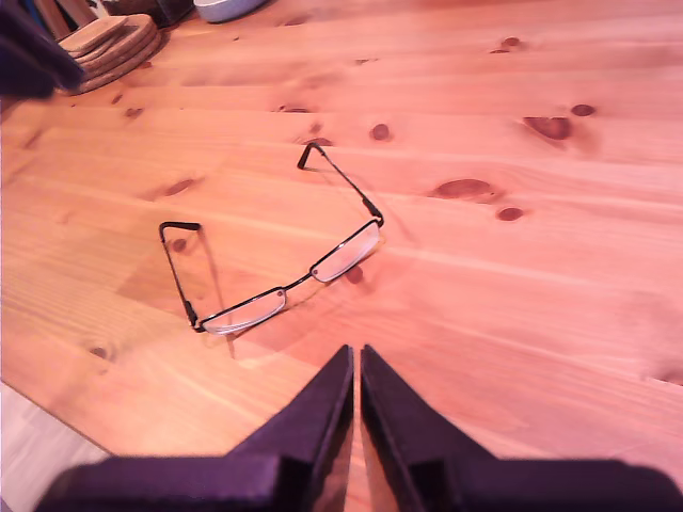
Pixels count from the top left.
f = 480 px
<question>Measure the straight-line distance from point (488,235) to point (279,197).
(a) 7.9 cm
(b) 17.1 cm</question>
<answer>b</answer>
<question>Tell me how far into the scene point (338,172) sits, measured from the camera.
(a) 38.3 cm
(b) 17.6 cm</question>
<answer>a</answer>
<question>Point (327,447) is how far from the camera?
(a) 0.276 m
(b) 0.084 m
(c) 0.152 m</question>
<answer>b</answer>
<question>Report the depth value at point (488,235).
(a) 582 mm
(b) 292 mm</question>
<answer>b</answer>
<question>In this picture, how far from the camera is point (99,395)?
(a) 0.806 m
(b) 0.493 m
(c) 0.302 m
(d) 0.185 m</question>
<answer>c</answer>
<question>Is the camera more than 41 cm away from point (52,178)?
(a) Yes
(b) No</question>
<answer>a</answer>
